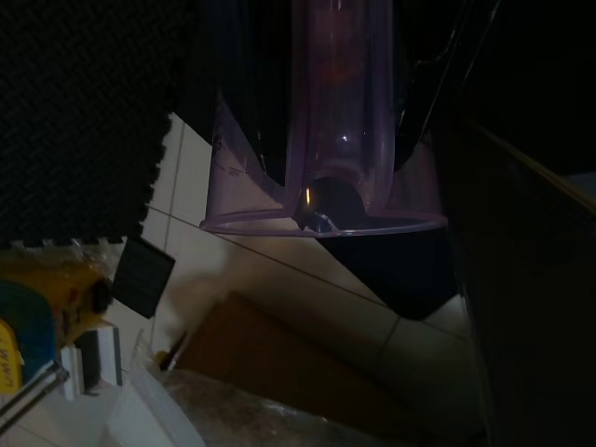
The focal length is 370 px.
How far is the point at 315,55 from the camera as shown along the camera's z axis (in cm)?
8.0

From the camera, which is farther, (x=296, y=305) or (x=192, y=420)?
(x=296, y=305)

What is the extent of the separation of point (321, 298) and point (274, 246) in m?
0.162

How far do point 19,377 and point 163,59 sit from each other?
0.746 metres

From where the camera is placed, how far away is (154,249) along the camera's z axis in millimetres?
898

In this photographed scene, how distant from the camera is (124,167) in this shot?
776 millimetres

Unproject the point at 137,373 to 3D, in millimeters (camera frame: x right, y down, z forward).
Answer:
(-244, 217, 550)

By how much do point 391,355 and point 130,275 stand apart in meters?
0.669

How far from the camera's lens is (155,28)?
25.41 inches

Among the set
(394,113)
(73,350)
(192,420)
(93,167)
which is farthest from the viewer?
(73,350)

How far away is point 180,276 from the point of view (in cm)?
90.8

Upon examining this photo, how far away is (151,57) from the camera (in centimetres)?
66.8

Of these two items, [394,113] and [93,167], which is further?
[93,167]

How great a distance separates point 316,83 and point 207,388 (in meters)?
0.573

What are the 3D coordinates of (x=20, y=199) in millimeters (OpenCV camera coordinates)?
(-492, -55, 641)

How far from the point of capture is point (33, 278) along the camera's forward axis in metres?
0.832

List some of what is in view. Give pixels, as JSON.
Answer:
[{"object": "clear purple-tinted plastic container", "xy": [339, 200]}]

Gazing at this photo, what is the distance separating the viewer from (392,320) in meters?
0.814
